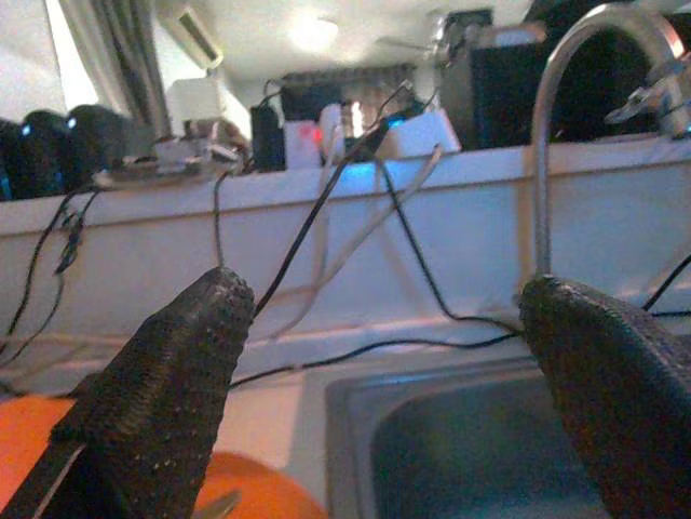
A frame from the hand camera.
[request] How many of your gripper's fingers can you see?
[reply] Two.
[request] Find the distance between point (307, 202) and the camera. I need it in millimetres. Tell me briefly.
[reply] Point (307, 202) sits about 497mm away.
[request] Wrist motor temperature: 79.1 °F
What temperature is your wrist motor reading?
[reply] 79.1 °F.
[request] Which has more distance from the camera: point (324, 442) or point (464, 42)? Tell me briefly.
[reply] The more distant is point (464, 42).
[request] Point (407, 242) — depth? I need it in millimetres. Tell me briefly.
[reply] Maybe 511mm.
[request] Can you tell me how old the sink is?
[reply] No, the photo can't show that.
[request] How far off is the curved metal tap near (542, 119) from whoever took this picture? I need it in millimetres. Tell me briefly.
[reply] 457mm.
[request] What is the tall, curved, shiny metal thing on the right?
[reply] A tap.
